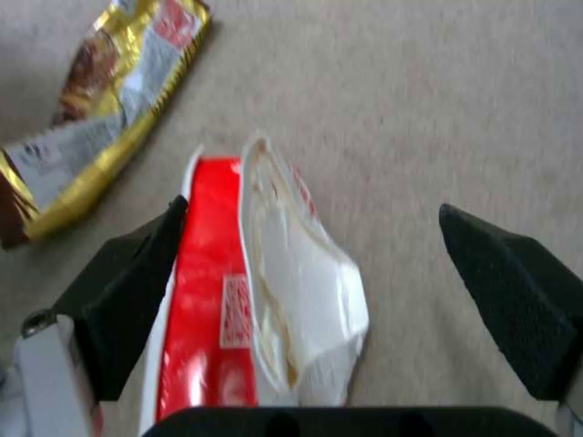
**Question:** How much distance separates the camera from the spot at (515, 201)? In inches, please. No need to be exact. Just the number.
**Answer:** 7

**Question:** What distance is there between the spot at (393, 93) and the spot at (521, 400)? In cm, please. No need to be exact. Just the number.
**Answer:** 16

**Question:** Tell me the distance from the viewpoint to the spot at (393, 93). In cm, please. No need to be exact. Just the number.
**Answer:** 22

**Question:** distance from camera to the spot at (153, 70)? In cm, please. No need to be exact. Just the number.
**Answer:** 23

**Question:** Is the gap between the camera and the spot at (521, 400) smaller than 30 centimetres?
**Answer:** Yes.

